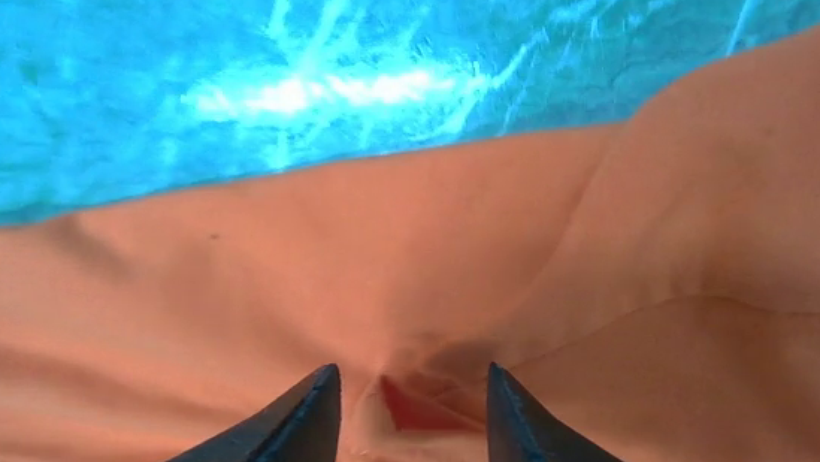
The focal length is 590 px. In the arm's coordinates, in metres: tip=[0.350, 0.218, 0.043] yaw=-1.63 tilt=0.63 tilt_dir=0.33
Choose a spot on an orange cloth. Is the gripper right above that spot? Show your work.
Orange cloth: at (680, 271)
Where the gripper would land: (434, 351)
Gap right in the image ≈ 0.063 m
Gap up in the image ≈ 0.029 m
Image right, in the arm's axes = (cos(yaw), sin(yaw)) = (cos(-1.63), sin(-1.63)) = (-0.059, -0.998)
Image up, in the arm's axes = (-sin(yaw), cos(yaw)) = (0.998, -0.059)
Move = gap right × image right + gap up × image up = 0.063 × (-0.059, -0.998) + 0.029 × (0.998, -0.059) = (0.025, -0.065) m
New position = tip + move = (0.350, 0.218) + (0.025, -0.065) = (0.375, 0.153) m
Length of the move = √(0.025² + (-0.065)²) = 0.070 m
Lined up (within 0.02 m)? 0.070 ≥ 0.02, so no
